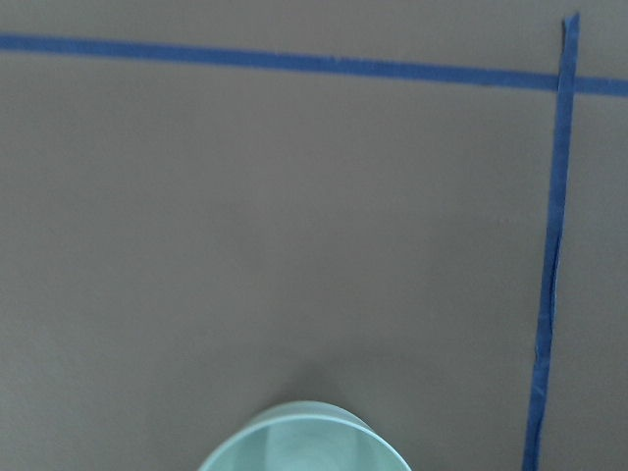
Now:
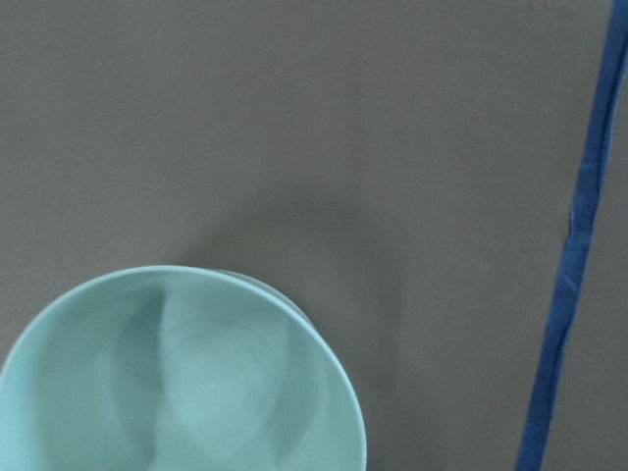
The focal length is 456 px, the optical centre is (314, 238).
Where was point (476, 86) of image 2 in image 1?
[464, 232]
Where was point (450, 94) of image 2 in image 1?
[447, 237]
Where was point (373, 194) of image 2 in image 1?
[397, 304]
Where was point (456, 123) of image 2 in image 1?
[452, 256]
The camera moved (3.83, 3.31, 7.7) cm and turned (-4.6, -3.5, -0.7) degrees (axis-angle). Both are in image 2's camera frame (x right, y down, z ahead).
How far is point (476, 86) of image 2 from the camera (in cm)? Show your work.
Match in image 1: (464, 232)
Lens distortion: small
Without the rotation = (464, 232) rotated by (4.6, 3.5, 0.7) degrees = (497, 197)
Disparity in y = 197 − 86 = 111 px
Pixels from centre = 197 − 238 = -41 px
Depth = (focal length × move down − pixels from centre × move ahead) / disparity = (456 × 3.31 − (-41) × 7.7) / 111 = (1509.36 − (-315.7)) / 111 = 1825.06 / 111 = 16.4 cm
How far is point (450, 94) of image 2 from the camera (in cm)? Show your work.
Match in image 1: (447, 237)
Lens distortion: small
Without the rotation = (447, 237) rotated by (4.6, 3.5, 0.7) degrees = (479, 202)
Disparity in y = 202 − 94 = 108 px
Pixels from centre = 202 − 238 = -36 px
Depth = (focal length × move down − pixels from centre × move ahead) / disparity = (456 × 3.31 − (-36) × 7.7) / 108 = (1509.36 − (-277.2)) / 108 = 1786.56 / 108 = 16.5 cm
